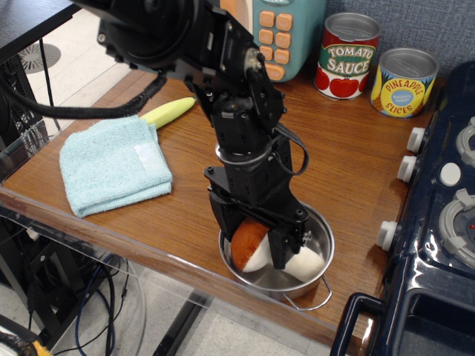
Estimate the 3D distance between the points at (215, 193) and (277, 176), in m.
0.059
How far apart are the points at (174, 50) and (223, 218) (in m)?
0.202
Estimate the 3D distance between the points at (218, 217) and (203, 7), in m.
0.215
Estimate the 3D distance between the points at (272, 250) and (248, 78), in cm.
14.4
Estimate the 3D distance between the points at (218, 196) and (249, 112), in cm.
10.3
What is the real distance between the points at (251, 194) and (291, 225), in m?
0.037
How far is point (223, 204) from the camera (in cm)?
37.2
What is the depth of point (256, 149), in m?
0.308
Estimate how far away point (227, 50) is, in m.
0.242
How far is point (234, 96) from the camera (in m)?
0.302
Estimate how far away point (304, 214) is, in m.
0.319
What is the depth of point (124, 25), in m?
0.190
